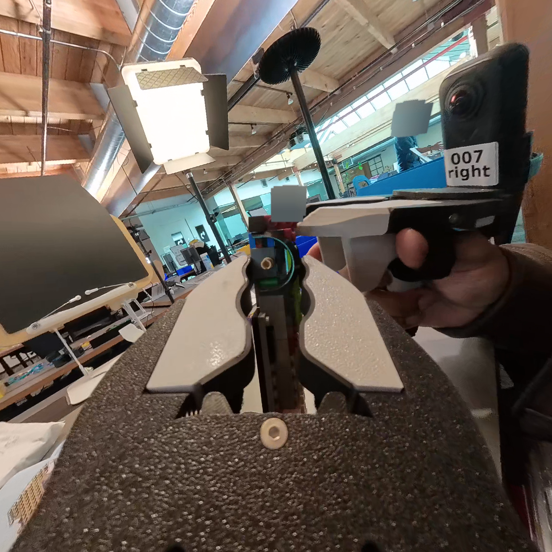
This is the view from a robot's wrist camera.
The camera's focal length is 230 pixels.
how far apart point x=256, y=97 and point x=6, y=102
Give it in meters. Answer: Around 3.87m.
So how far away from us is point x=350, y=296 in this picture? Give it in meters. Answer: 0.09m or so.
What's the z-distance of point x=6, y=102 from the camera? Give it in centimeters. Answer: That's 240cm.
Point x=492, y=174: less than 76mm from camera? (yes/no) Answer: No
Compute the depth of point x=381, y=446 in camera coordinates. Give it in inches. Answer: 2in.
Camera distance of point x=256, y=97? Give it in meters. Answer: That's 4.78m.
